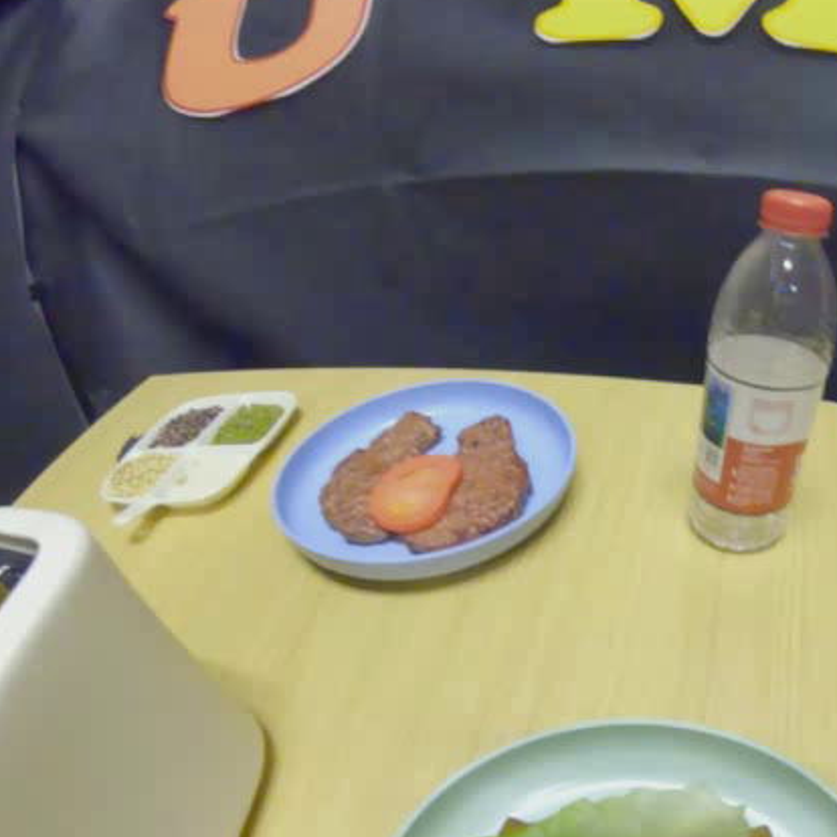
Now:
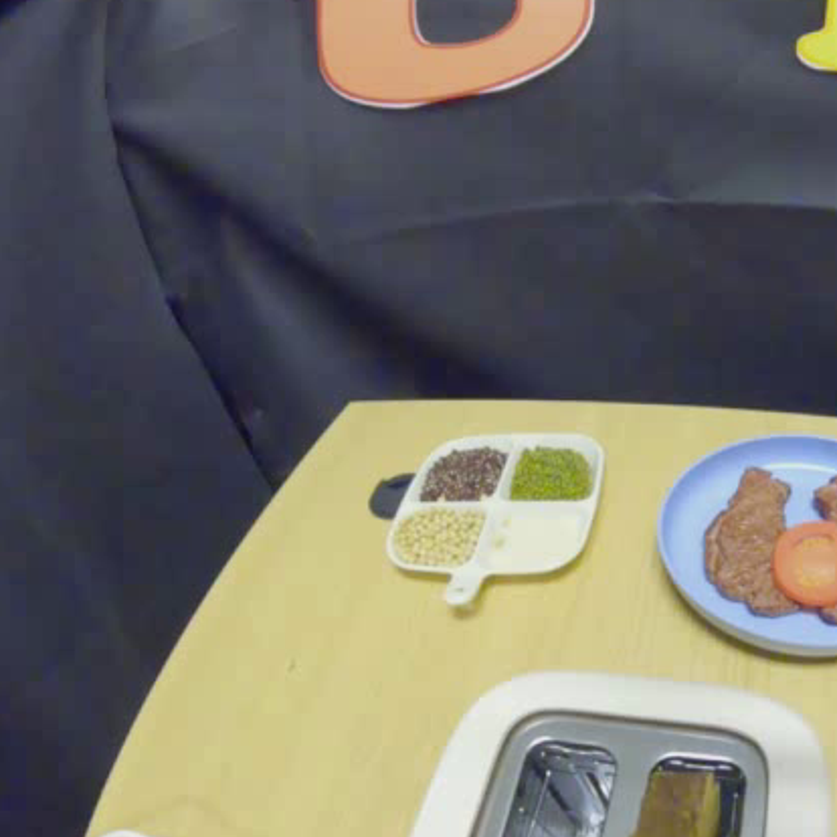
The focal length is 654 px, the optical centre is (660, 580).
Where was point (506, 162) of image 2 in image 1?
[286, 156]
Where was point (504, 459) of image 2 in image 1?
[220, 414]
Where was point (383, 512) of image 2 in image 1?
[120, 458]
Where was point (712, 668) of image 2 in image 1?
[293, 591]
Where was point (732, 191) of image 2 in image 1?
[471, 163]
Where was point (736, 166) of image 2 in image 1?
[475, 140]
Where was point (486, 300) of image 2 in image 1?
[267, 281]
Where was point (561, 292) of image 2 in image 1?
[325, 270]
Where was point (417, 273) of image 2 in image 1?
[216, 259]
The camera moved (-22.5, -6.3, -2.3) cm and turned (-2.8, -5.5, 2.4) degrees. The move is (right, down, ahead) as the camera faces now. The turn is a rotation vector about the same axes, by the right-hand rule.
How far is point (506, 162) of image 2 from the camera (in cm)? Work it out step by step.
In image 1: (286, 156)
Lens distortion: too large to triangulate
Depth ≈ 47.7 cm
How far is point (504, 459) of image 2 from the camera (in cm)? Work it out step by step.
In image 1: (220, 414)
Lens distortion: too large to triangulate
Depth ≈ 50.8 cm
